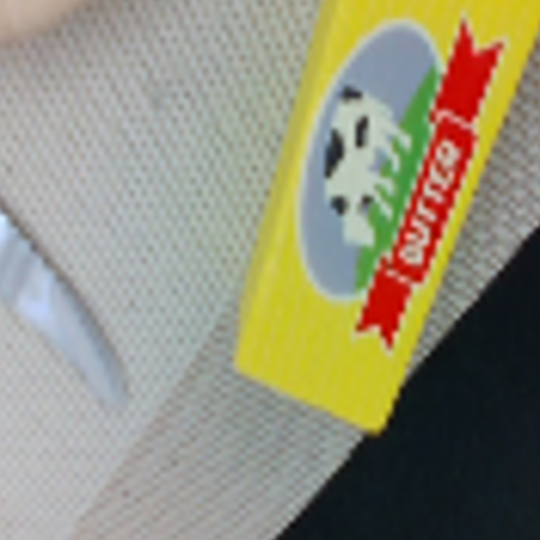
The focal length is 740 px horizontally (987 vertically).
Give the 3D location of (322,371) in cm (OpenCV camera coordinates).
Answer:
(1.1, 1.7, 16.3)

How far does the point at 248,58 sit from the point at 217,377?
0.210ft

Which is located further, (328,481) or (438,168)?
(328,481)

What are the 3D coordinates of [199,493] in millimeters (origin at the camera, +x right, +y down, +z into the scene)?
(-20, 47, 210)

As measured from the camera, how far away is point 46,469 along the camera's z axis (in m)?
0.210

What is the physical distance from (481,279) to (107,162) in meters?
0.090

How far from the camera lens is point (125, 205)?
18.0 cm

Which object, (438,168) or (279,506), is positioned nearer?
(438,168)

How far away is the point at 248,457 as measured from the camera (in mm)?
204

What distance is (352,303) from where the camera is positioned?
0.157 metres

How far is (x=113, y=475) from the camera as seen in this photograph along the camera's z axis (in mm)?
209

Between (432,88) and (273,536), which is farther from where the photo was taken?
(273,536)

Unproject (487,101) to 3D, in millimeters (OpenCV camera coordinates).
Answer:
(41, -24, 138)

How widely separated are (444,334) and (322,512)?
0.180ft

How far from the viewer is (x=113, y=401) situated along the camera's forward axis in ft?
0.658

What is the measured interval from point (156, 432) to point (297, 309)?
0.210 feet

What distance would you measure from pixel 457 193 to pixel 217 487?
0.326 feet

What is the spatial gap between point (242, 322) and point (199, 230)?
0.024 meters

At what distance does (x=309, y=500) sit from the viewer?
20.7 cm

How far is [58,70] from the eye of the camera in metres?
0.170

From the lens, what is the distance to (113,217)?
18.1cm
